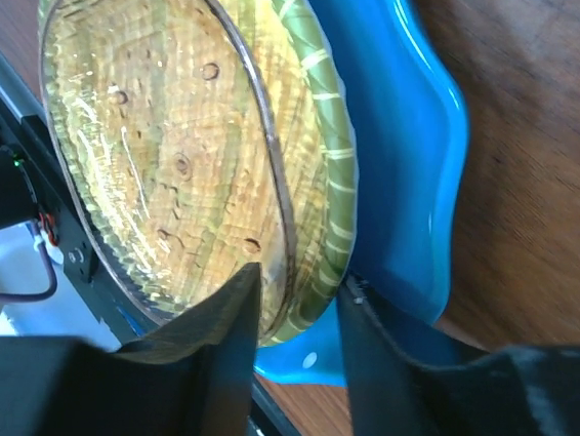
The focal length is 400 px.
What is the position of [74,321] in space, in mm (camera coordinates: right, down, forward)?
(-239, 115, 449)

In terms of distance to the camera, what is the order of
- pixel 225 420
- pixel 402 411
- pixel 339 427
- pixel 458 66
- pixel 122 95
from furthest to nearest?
1. pixel 339 427
2. pixel 122 95
3. pixel 458 66
4. pixel 225 420
5. pixel 402 411

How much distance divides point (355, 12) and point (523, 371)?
10.7cm

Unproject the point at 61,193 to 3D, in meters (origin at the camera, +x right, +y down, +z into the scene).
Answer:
(-0.182, -0.020, 0.325)

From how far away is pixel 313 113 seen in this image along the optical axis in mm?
108

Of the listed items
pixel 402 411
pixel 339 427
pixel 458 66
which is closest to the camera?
pixel 402 411

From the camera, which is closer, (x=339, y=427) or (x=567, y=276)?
(x=567, y=276)

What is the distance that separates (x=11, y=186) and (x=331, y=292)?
1.029ft

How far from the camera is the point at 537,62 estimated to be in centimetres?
9.6

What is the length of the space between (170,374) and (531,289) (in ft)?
0.35

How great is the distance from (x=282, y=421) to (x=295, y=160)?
19.1cm

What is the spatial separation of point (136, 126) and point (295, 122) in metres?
0.09

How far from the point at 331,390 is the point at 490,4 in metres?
0.17

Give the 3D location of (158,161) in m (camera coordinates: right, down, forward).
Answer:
(-0.057, -0.024, 0.176)

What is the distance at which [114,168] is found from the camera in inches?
7.70

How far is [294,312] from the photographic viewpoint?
0.450ft

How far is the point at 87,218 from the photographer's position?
0.22m

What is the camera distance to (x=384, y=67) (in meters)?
0.11

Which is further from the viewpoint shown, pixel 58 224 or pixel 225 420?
pixel 58 224

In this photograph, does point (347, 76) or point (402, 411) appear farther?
point (347, 76)

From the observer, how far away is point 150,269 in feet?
0.68

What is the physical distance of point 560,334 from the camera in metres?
0.12

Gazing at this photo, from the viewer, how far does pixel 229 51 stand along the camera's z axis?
0.419 feet
